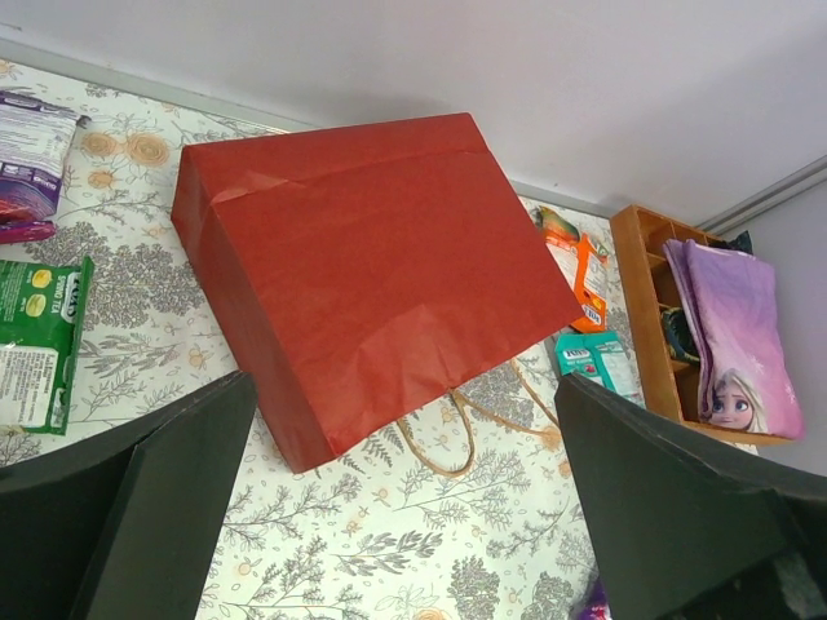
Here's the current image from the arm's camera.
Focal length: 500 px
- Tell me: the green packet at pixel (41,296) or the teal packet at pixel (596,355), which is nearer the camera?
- The green packet
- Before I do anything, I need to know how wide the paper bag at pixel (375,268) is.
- Around 32.5 centimetres
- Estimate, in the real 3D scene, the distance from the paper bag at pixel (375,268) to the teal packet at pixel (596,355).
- Around 37.3 centimetres
